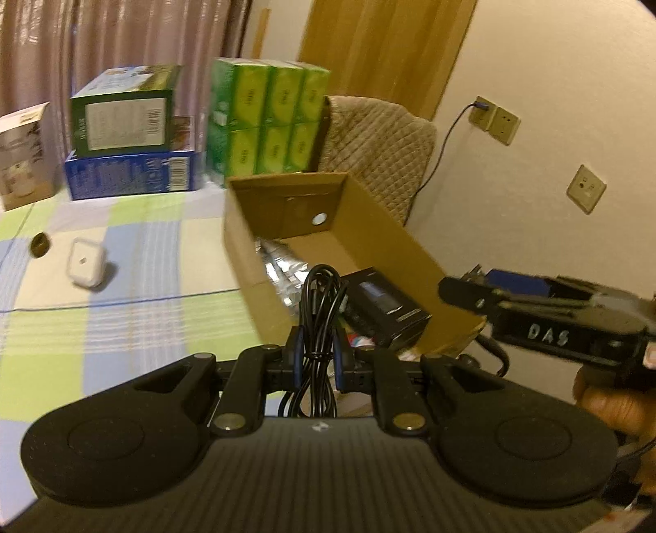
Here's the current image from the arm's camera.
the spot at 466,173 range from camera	800mm.
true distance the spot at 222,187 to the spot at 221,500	608mm.
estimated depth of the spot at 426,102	816mm.
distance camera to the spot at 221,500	37mm.
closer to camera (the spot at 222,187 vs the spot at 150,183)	The spot at 150,183.
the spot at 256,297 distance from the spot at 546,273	692mm.
